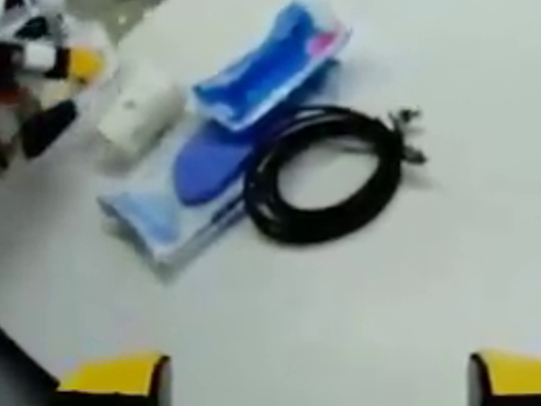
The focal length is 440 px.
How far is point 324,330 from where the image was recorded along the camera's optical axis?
0.232m

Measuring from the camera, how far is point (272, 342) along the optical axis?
0.240m

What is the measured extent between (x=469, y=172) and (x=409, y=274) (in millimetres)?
79

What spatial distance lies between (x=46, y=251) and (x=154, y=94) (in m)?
0.186

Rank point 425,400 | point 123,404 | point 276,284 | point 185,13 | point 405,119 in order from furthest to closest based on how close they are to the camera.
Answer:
point 185,13
point 405,119
point 276,284
point 425,400
point 123,404

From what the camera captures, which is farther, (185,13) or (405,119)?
(185,13)

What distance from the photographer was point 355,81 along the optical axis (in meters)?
0.360

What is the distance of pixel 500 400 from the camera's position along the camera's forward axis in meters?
0.075

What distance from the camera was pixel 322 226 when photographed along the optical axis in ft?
0.872

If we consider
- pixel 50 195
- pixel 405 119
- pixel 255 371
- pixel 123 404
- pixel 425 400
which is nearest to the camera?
pixel 123 404

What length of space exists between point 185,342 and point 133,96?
238 mm

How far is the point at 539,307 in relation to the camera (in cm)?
18.5

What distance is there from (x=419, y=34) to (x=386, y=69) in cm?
5.9

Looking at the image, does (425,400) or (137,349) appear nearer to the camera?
(425,400)

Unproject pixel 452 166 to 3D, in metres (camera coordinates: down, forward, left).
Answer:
(-0.022, 0.263, -0.116)

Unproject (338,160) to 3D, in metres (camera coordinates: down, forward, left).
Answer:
(-0.030, 0.308, -0.048)

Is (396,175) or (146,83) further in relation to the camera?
(146,83)

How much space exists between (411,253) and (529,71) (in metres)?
0.181

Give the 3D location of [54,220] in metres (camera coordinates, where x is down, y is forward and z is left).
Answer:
(0.022, 0.416, 0.223)

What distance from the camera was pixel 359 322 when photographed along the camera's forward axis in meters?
0.227

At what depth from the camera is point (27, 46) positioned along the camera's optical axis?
1.106 ft

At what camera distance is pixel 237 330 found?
25.4cm

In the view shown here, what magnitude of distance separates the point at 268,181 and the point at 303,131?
0.046 meters
